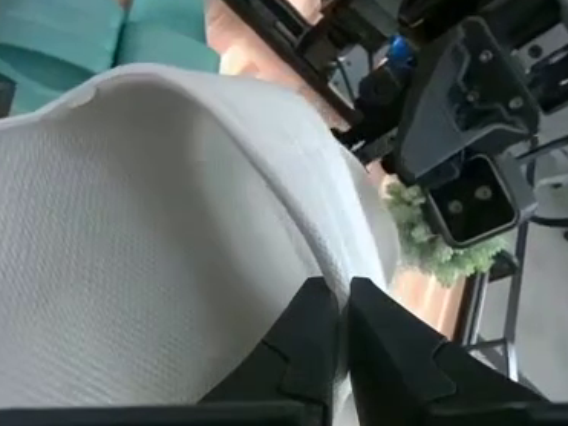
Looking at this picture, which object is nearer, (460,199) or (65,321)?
(65,321)

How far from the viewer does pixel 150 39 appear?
46.6 cm

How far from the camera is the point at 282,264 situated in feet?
0.471

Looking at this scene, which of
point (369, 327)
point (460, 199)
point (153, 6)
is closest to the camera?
point (369, 327)

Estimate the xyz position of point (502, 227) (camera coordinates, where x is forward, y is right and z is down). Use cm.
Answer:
(26.8, 12.0, 0.8)

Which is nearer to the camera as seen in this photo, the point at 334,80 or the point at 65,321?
the point at 65,321

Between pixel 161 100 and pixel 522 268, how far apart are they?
8.785ft

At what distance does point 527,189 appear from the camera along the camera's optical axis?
0.277 meters

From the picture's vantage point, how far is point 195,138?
145 mm

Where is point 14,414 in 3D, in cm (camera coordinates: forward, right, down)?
(3.5, -1.9, 1.4)

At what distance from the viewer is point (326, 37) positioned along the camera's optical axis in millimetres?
616

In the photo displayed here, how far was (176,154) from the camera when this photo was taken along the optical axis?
0.484 feet

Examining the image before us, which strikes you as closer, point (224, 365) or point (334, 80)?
point (224, 365)

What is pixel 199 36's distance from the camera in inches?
21.64

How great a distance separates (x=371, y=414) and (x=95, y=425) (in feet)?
0.196

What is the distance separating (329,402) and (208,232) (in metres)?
0.097

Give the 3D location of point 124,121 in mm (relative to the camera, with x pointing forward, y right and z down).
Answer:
(147, -46, -27)

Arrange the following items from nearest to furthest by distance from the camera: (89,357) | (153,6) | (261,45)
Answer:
1. (89,357)
2. (153,6)
3. (261,45)

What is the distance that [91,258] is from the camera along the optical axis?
150 millimetres

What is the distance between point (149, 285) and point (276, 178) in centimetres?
6.6

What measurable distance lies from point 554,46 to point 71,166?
204mm

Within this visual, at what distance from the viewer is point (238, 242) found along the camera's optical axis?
0.484 feet

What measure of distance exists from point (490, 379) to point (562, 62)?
0.202m
